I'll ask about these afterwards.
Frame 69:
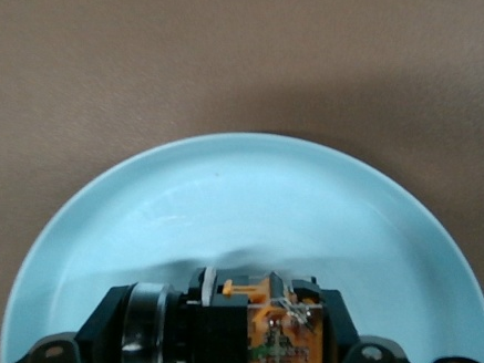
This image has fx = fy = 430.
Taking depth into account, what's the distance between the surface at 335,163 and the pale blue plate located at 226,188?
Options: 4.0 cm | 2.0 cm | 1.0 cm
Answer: 4.0 cm
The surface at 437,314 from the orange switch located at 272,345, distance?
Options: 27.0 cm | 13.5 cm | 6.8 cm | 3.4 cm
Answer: 6.8 cm
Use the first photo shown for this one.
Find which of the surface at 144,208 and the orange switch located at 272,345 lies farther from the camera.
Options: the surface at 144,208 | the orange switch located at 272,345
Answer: the surface at 144,208
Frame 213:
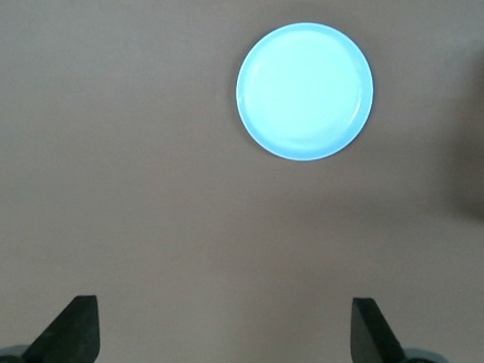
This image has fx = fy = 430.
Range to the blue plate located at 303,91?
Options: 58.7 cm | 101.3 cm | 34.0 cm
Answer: 58.7 cm
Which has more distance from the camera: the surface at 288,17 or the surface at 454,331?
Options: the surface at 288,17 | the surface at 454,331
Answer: the surface at 454,331
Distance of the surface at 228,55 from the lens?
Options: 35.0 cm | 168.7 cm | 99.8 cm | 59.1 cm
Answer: 59.1 cm
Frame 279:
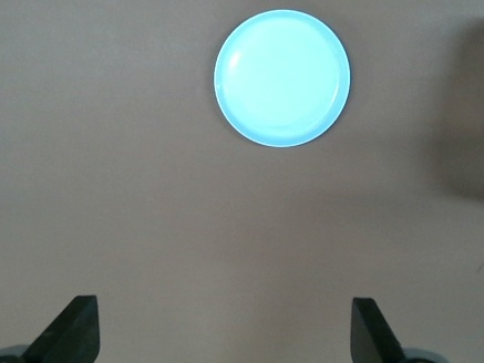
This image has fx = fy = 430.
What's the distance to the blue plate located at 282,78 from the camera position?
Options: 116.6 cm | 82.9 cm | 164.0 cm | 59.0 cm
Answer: 59.0 cm
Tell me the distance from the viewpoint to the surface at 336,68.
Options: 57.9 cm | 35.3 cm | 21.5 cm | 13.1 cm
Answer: 57.9 cm
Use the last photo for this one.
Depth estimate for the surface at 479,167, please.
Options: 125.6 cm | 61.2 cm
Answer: 61.2 cm
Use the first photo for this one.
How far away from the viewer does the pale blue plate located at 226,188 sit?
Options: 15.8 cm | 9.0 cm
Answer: 15.8 cm
